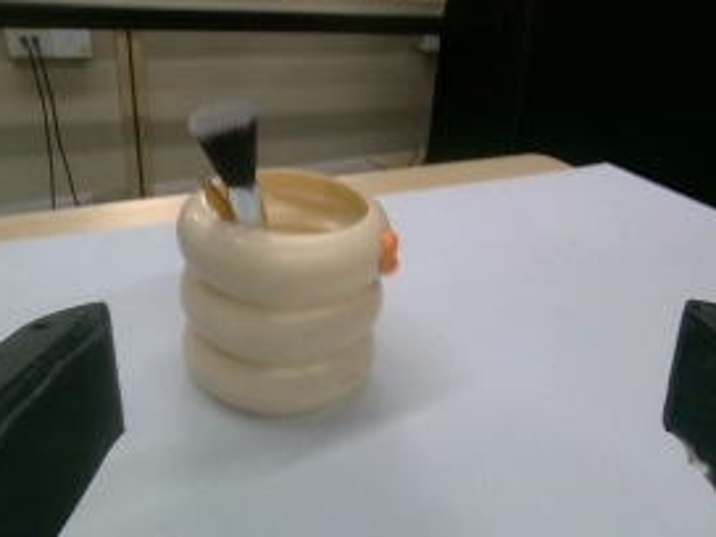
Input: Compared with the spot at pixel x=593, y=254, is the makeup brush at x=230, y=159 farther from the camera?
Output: No
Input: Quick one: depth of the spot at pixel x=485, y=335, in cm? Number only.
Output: 36.5
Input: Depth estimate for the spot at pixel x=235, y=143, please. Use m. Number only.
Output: 0.211
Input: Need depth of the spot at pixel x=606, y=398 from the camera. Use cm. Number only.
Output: 32.4
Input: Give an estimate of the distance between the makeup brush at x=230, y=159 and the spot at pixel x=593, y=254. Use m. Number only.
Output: 0.366
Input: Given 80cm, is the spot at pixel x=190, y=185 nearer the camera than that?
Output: No
